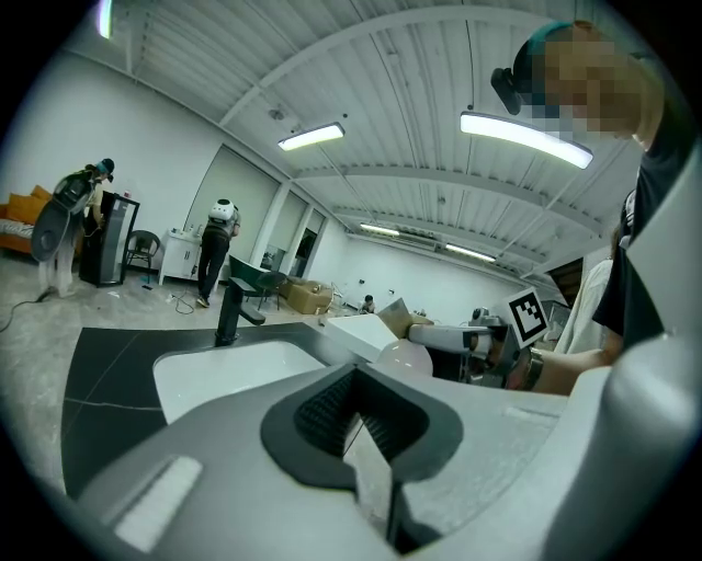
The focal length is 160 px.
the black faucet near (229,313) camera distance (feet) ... 1.3
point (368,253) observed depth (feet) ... 16.6
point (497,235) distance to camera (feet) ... 8.7
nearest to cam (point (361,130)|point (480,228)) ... point (361,130)
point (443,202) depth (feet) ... 8.4
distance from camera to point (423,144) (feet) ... 5.1
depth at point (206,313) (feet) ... 5.4
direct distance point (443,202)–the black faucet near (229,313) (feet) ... 10.9
